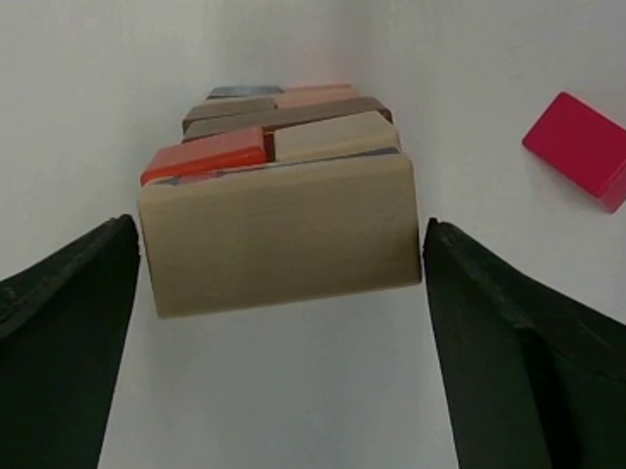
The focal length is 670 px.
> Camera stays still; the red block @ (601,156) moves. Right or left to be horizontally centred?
left
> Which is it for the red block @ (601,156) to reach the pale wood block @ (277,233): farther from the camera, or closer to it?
closer
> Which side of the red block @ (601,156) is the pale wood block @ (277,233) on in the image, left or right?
left
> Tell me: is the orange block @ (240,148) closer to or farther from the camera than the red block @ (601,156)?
closer
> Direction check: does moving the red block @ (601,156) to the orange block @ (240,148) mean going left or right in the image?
left
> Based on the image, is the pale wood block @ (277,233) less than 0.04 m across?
yes
